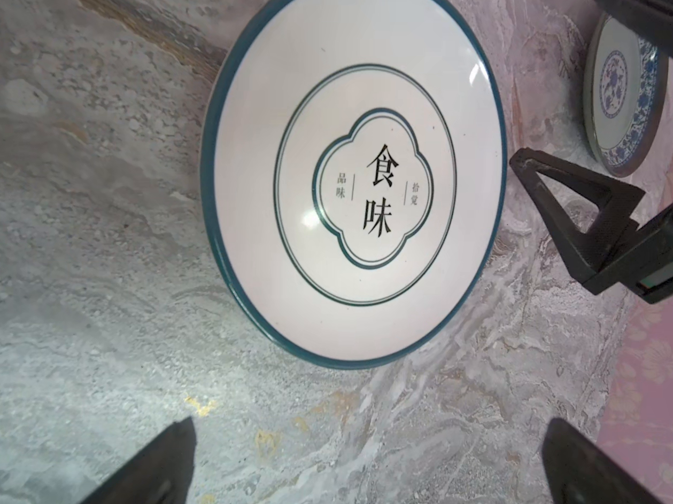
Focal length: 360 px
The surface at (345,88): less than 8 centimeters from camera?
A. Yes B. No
B
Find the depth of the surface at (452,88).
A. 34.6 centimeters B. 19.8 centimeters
B
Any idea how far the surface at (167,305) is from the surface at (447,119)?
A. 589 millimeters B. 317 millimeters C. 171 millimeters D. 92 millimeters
C
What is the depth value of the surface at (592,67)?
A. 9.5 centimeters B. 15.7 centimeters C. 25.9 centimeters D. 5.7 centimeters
C
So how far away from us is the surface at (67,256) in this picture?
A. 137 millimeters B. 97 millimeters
A
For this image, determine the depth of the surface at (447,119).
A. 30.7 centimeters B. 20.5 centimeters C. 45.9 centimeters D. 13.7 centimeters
B
